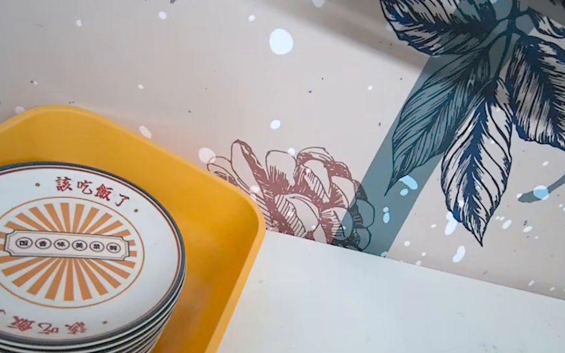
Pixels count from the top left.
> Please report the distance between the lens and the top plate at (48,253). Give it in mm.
Looks like 341 mm.
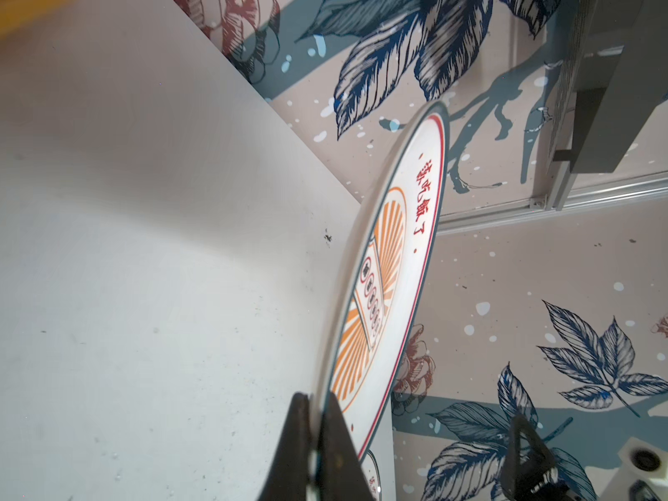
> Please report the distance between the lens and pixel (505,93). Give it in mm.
Looks like 456 mm.
